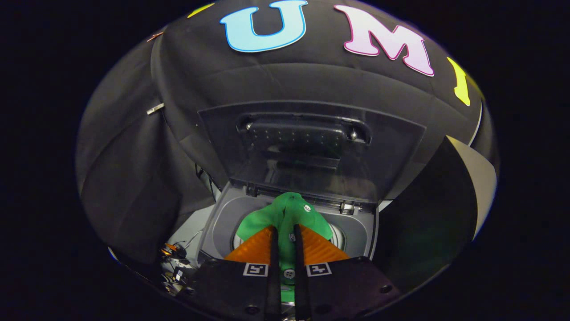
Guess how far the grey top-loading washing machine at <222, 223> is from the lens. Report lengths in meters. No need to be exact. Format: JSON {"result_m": 0.31}
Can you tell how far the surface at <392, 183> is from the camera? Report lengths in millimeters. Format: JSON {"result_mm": 214}
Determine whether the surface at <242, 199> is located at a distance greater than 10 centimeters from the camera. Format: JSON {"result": true}
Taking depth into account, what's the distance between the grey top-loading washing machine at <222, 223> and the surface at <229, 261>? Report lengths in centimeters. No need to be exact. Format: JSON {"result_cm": 29}
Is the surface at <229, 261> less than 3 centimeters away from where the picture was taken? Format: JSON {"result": false}
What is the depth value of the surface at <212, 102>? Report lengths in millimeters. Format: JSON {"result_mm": 529}
